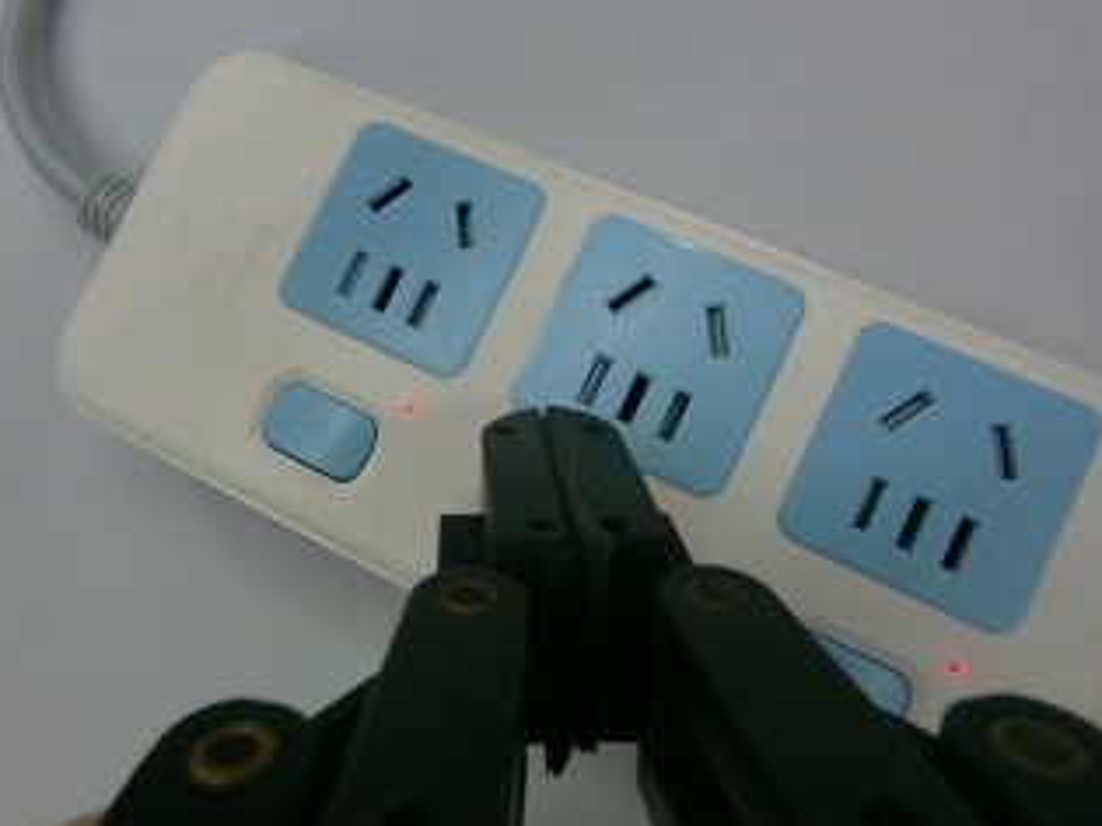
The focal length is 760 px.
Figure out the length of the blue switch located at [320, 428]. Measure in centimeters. ~1.8 centimeters
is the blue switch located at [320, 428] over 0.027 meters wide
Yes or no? no
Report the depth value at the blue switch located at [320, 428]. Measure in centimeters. ~11.8 centimeters
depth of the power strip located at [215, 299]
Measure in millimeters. ~124 millimeters
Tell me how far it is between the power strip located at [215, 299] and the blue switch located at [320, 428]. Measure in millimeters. ~29 millimeters
